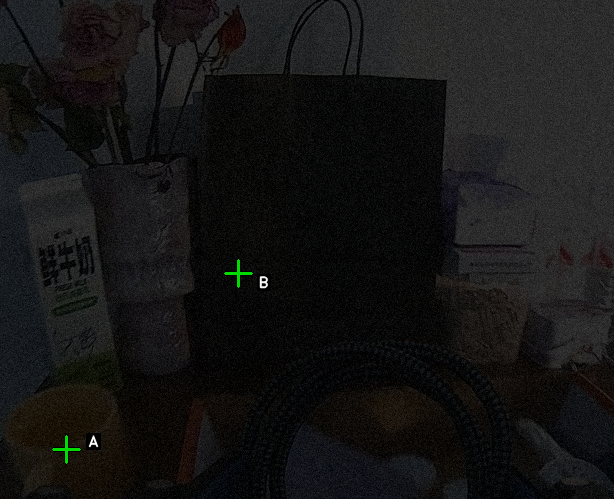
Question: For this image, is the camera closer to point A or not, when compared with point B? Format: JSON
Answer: {"value": true}

